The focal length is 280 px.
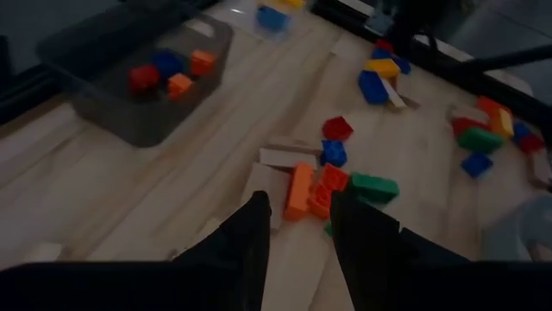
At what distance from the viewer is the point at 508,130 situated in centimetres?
51.0

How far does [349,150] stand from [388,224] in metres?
0.353

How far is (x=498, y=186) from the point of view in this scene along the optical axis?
0.459 metres

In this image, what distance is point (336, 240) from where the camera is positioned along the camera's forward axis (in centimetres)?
9.8

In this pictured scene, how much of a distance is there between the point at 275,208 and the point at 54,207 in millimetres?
224

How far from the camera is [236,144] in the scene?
0.375 meters

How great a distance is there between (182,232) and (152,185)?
67 millimetres

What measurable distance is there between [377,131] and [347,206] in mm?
403

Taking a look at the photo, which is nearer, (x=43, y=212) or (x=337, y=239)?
(x=337, y=239)

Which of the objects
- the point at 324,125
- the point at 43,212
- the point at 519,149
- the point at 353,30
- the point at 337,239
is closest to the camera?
the point at 337,239

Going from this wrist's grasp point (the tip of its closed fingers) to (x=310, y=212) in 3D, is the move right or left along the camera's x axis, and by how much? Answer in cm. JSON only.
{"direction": "right", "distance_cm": 2.9}

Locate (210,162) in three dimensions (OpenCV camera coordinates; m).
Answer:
(-0.084, 0.005, 0.349)

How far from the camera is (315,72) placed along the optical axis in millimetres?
513

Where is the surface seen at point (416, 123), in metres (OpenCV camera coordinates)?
(0.249, -0.064, 0.501)

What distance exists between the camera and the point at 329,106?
0.467 metres

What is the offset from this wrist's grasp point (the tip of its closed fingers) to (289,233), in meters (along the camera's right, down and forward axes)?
(0.003, 0.067, 0.212)

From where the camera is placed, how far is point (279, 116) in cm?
42.7

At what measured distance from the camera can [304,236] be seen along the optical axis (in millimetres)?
324

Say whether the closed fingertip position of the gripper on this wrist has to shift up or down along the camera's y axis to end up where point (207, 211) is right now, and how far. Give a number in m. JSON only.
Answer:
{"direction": "down", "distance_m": 0.040}

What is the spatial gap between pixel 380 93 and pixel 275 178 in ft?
0.898

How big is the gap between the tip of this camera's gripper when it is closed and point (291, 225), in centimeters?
22.6

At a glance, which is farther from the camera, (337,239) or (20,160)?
(20,160)

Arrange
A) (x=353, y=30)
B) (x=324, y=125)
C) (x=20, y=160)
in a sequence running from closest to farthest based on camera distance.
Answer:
(x=20, y=160)
(x=324, y=125)
(x=353, y=30)

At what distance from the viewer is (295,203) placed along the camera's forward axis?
0.310 metres

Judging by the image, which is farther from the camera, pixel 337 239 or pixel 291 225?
pixel 291 225

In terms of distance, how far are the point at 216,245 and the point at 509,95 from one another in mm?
782

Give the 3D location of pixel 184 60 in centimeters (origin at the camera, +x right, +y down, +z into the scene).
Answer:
(-14.9, -15.4, 44.0)
